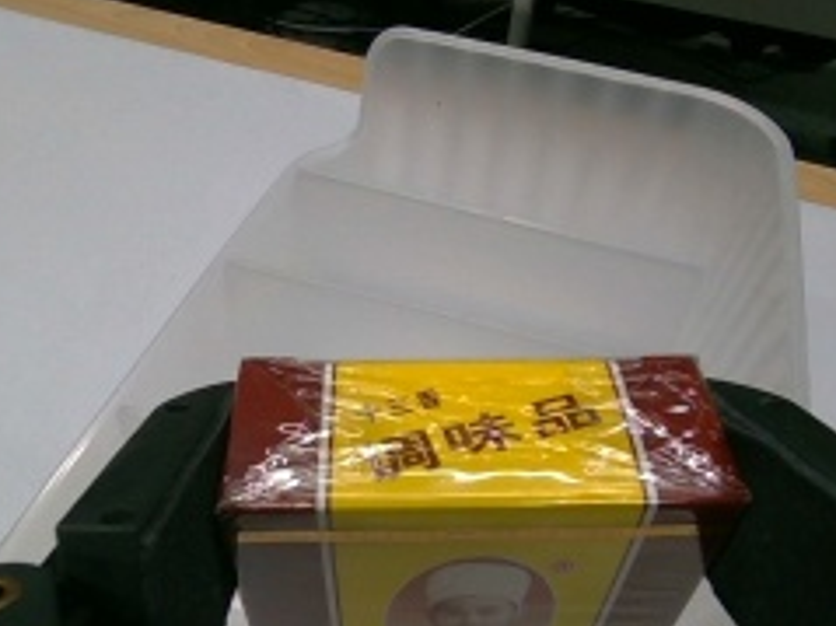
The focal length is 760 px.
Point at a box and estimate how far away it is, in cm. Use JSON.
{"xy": [480, 508], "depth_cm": 7.8}
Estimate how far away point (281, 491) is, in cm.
7.8
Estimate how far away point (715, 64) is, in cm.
189.8
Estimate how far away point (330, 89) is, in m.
0.388
